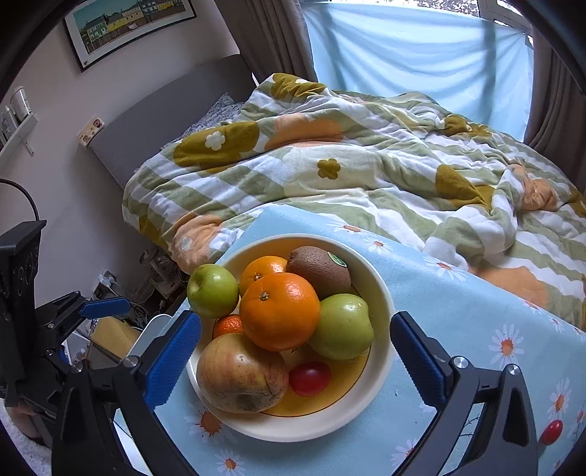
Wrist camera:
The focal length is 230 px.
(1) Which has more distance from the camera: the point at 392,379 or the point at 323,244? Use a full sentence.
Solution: Of the point at 323,244 and the point at 392,379, the one with the larger depth is the point at 323,244.
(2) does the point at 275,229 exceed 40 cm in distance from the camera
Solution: No
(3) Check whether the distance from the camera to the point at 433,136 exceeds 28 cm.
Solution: Yes
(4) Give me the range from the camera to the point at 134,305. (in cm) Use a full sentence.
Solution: From the lens, the point at 134,305 is about 107.8 cm away.
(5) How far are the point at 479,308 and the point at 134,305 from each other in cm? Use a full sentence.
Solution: The real-world distance between the point at 479,308 and the point at 134,305 is approximately 148.7 cm.
